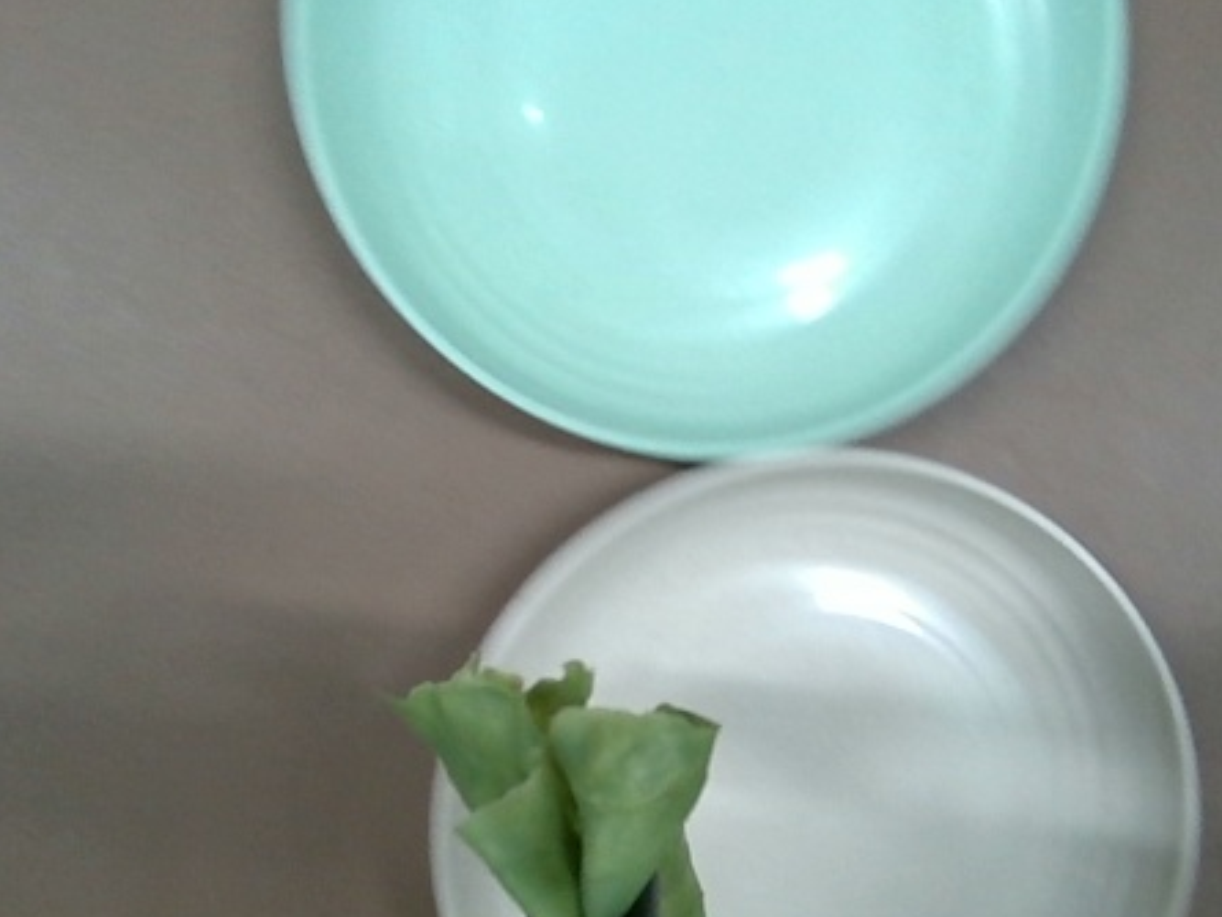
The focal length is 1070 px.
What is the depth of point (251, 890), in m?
0.286
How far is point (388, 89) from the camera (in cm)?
25.5
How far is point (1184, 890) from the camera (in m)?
0.276
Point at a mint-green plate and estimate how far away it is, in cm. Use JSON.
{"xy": [720, 171], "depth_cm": 26.9}
